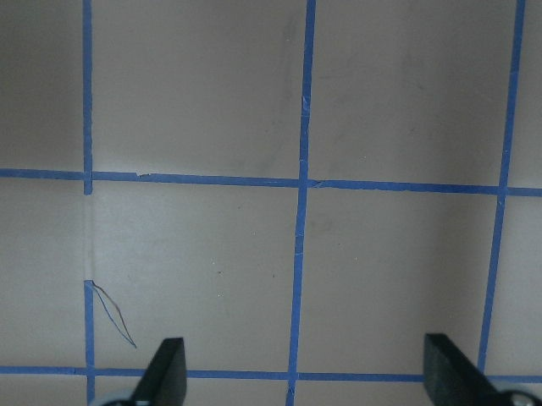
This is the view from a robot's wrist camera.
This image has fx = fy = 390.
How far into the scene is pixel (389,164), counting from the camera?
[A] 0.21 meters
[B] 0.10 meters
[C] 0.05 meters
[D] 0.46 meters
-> [D]
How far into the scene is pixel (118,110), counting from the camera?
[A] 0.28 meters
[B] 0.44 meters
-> [B]
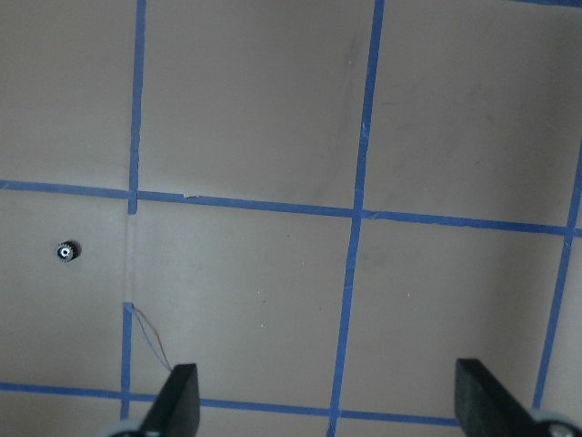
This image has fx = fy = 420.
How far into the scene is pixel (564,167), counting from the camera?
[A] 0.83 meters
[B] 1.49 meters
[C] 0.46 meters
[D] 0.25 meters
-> [C]
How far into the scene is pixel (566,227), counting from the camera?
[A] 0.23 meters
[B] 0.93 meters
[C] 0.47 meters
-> [C]
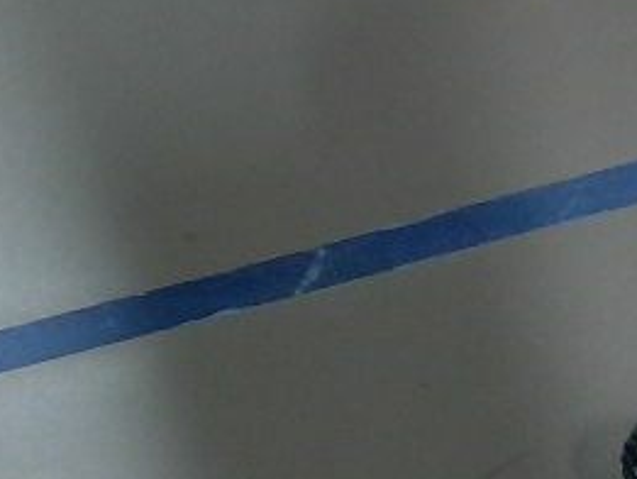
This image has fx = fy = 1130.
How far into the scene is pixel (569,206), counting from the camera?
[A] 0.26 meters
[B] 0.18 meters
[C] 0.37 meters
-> [A]
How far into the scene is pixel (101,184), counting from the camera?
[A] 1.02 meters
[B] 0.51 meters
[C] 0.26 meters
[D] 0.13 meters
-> [C]
